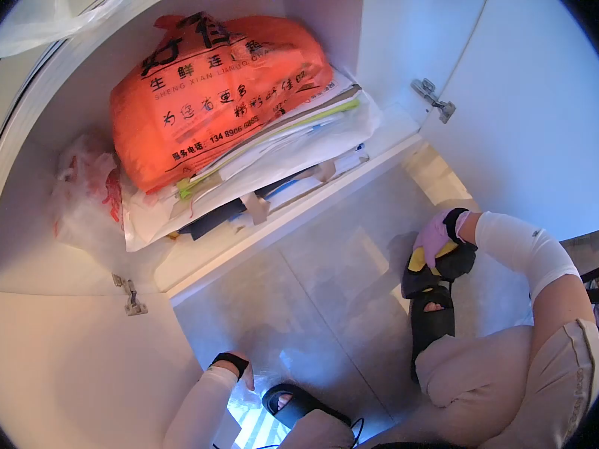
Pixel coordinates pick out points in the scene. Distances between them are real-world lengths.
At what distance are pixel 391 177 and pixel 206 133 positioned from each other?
1.629 feet

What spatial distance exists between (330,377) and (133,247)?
0.52 metres

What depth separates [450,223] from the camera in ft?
1.15

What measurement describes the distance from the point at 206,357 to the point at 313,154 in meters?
0.55

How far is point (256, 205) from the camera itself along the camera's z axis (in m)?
0.38

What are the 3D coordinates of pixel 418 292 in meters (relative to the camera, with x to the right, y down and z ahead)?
(0.285, 0.161, 0.481)

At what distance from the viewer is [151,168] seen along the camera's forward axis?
9.85 inches

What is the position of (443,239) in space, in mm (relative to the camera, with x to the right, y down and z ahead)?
(294, 29, 404)

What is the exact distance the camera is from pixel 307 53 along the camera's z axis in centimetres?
24.1

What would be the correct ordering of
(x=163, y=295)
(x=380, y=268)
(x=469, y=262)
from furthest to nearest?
1. (x=380, y=268)
2. (x=163, y=295)
3. (x=469, y=262)

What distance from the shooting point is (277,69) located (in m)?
0.23

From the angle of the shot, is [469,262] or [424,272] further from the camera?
[424,272]

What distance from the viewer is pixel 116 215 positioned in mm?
283

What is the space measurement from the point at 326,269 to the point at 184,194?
370 mm

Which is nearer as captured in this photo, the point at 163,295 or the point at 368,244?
the point at 163,295

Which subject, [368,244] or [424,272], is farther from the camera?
[368,244]

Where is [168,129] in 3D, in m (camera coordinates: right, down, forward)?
(-0.150, -0.111, 0.220)

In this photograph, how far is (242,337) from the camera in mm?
518

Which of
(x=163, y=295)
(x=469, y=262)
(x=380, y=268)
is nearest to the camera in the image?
(x=469, y=262)

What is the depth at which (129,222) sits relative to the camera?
0.31 metres

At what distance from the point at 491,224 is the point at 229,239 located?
1.579 feet

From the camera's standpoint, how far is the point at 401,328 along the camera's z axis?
497mm

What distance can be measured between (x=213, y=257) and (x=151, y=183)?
0.23 meters
